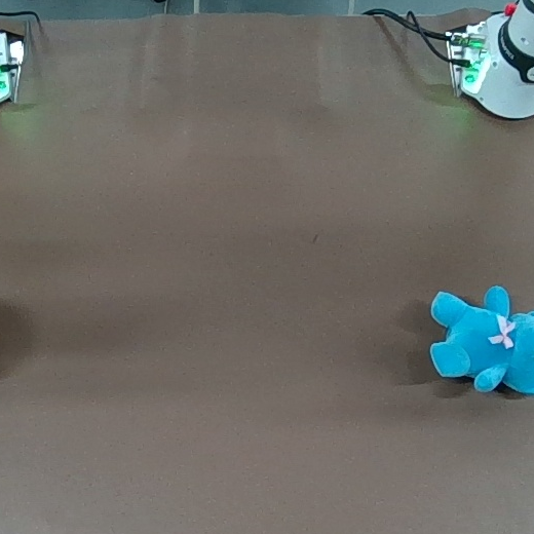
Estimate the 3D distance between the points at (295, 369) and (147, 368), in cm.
24.4
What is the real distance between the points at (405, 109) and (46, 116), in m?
0.685
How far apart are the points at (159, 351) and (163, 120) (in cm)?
45.8
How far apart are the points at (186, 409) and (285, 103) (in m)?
0.616
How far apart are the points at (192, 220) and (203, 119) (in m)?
0.212
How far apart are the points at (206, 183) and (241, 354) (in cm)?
33.4
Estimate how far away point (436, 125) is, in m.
1.272
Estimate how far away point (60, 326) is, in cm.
114.8
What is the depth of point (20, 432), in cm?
108.4
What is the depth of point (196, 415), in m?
1.086
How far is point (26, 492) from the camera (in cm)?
105.2
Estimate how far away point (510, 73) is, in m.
1.199
